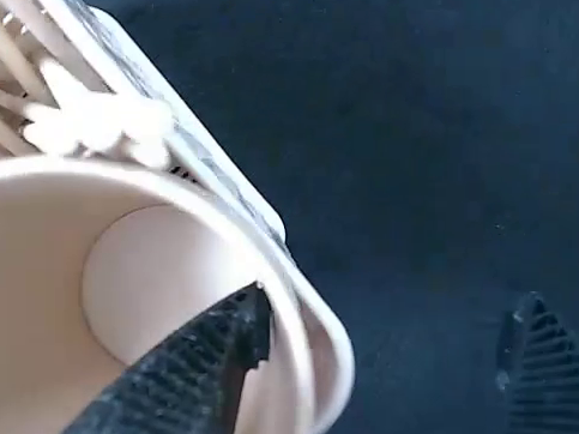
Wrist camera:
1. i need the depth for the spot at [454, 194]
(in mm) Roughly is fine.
Relative to the camera, the spot at [454, 194] sits at a depth of 272 millimetres.
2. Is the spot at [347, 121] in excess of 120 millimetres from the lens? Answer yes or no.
Yes.
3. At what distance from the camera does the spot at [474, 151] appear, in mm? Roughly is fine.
The spot at [474, 151] is at a depth of 269 millimetres.
